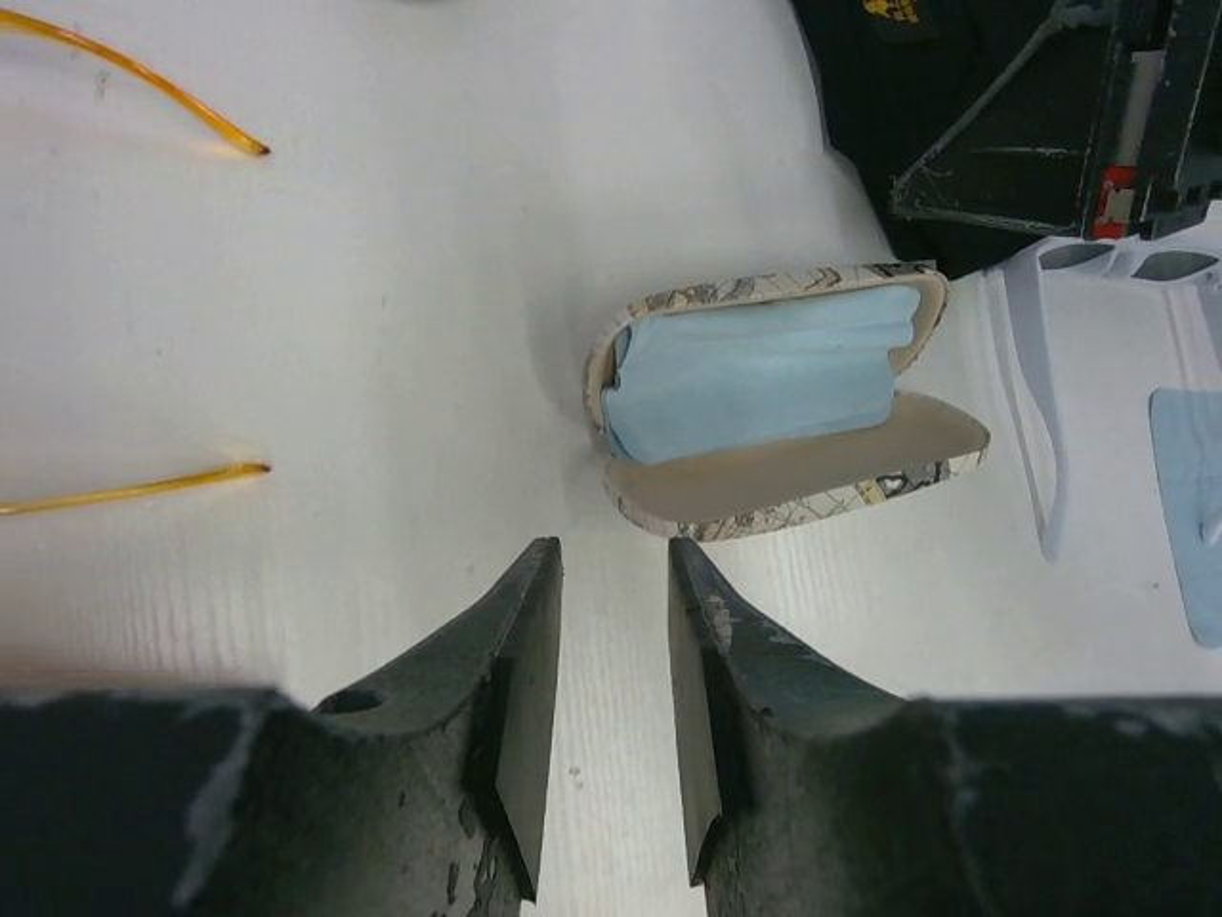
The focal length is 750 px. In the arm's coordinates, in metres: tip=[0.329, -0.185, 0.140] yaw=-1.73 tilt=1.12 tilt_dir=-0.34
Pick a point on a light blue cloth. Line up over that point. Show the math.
Light blue cloth: at (711, 381)
Where the gripper would land: (489, 580)
Error right in the picture: about 0.083 m
Error up in the picture: about 0.077 m
Picture right, in the arm's axes = (cos(yaw), sin(yaw)) = (cos(-1.73), sin(-1.73)) = (-0.159, -0.987)
Picture up, in the arm's axes = (-sin(yaw), cos(yaw)) = (0.987, -0.159)
Move = error right * picture right + error up * picture up = 0.083 * (-0.159, -0.987) + 0.077 * (0.987, -0.159) = (0.063, -0.094) m
Goal = tip + move = (0.329, -0.185) + (0.063, -0.094) = (0.392, -0.279) m
Distance to move = sqrt(0.063^2 + (-0.094)^2) = 0.113 m
Lined up before the move (within 0.02 m)? 0.113 >= 0.02, so no
